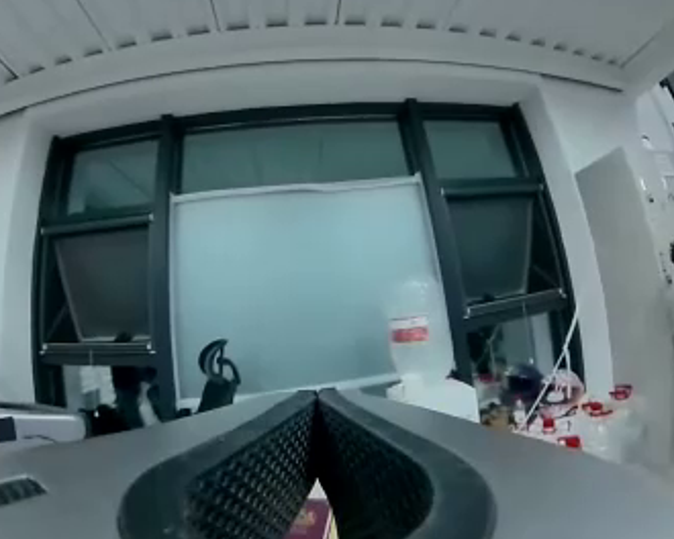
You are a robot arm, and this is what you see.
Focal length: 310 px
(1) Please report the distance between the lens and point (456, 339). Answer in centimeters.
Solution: 172.6 cm
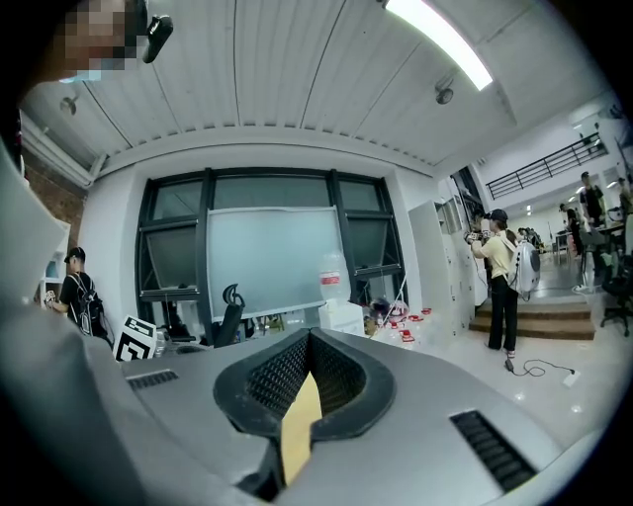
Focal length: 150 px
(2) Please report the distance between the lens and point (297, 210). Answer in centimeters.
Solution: 179.3 cm
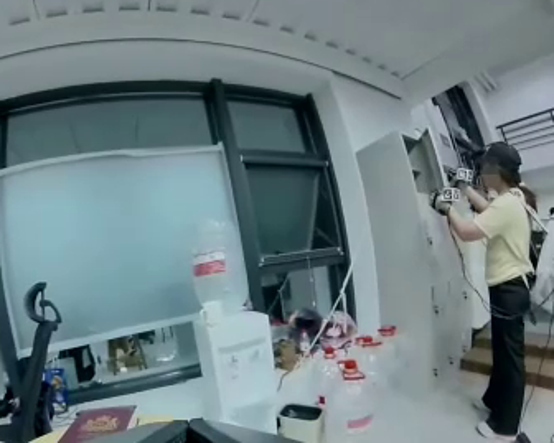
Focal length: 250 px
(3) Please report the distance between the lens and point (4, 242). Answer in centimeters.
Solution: 93.9 cm
